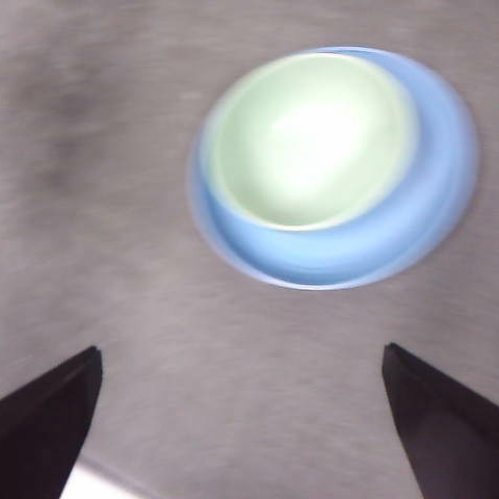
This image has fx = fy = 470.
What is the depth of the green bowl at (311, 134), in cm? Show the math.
True size ≈ 13.1 cm
Edges: (311, 53), (311, 229)
Size in the image = 229 - 53 = 176 px
Distance = focal length · true size / size in the image = 470 · 13.1 / 176 = 35.0 cm
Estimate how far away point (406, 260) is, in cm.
31.9
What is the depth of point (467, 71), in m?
0.376
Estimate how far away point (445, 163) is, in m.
0.346
